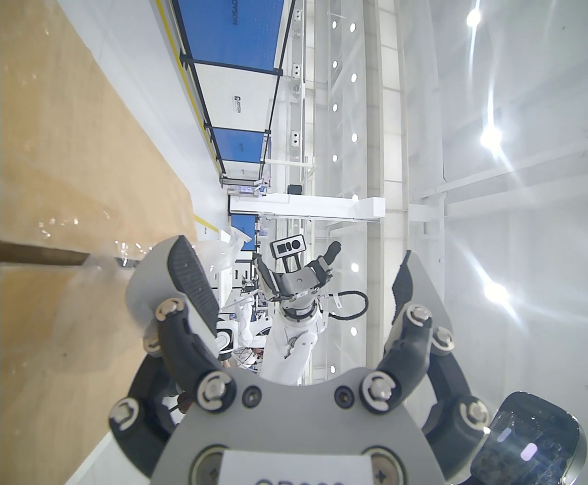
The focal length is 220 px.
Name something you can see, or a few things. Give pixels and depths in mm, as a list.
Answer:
- box (69, 184): 89 mm

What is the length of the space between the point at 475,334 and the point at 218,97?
591.8cm

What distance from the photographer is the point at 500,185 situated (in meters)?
3.540

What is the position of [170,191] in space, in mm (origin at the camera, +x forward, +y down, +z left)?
(241, -57, 146)

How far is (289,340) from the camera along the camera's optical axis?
444mm

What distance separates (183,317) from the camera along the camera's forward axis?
0.256ft

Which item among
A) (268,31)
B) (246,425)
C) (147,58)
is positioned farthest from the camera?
(268,31)

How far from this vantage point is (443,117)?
4.428 m

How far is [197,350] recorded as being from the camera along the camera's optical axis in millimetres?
70

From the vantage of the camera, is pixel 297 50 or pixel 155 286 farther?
pixel 297 50

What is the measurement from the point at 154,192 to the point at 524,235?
186.88 inches

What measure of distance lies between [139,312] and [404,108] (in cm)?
673.8

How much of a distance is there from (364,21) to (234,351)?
8.272 m

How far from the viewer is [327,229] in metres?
7.487

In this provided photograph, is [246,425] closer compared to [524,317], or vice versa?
[246,425]

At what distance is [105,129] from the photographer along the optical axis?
12.5 cm

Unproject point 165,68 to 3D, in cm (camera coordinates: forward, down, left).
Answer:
(192.6, -162.3, 126.5)

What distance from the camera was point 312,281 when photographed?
0.353 meters
